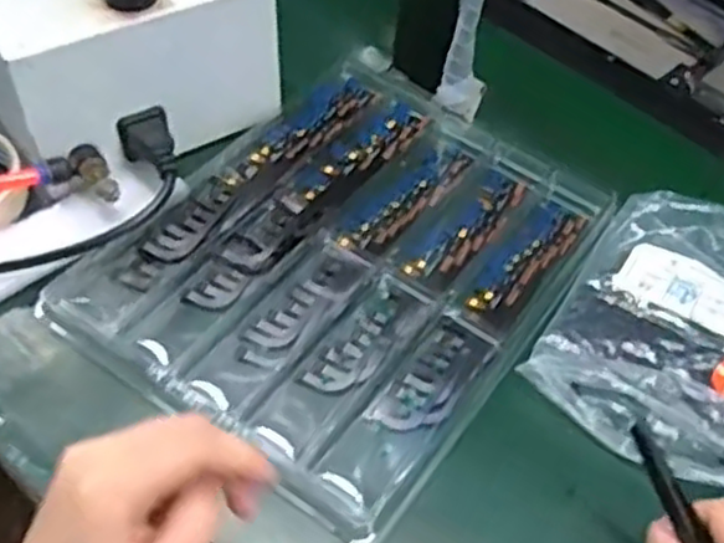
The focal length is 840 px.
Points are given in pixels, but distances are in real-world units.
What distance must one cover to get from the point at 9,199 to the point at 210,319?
0.148 metres

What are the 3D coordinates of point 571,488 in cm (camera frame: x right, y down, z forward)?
(10.2, 10.6, 40.5)

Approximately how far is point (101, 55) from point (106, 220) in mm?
92

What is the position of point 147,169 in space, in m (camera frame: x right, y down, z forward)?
(-0.132, -0.063, 0.533)

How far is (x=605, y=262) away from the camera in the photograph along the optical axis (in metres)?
0.495

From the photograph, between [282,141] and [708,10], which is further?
[708,10]

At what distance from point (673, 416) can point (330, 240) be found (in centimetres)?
21.5

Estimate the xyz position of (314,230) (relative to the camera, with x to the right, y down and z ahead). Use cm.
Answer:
(-2.7, -2.4, 49.8)

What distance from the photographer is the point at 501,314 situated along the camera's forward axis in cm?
47.1

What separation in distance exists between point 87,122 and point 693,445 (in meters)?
0.379

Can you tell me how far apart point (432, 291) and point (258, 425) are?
127 millimetres

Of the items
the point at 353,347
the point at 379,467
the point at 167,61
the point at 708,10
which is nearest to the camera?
the point at 379,467

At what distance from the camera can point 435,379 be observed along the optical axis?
442 mm

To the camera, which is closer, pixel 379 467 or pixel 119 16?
pixel 379 467

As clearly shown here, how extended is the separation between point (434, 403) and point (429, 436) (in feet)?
0.064

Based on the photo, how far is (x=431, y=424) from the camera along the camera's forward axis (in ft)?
1.396

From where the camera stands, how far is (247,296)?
0.471 meters

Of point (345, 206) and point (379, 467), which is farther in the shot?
point (345, 206)

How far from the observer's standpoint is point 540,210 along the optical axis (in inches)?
20.73

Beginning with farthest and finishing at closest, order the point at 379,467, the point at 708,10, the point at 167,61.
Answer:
the point at 708,10 → the point at 167,61 → the point at 379,467

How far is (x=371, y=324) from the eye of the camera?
1.520 feet

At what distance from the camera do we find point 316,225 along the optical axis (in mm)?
500

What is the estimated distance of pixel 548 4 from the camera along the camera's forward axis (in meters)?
0.650
